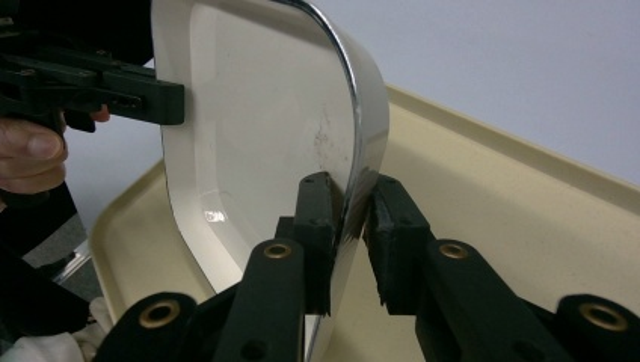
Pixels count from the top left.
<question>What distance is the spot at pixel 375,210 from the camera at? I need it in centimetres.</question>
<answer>The camera is 8 cm from the spot at pixel 375,210.</answer>
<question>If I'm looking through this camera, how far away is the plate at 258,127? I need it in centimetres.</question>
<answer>Somewhere near 15 cm.</answer>
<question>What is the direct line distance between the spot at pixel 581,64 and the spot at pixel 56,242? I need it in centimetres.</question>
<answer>The distance is about 221 cm.</answer>
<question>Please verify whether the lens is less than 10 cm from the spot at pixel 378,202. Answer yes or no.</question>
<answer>yes</answer>
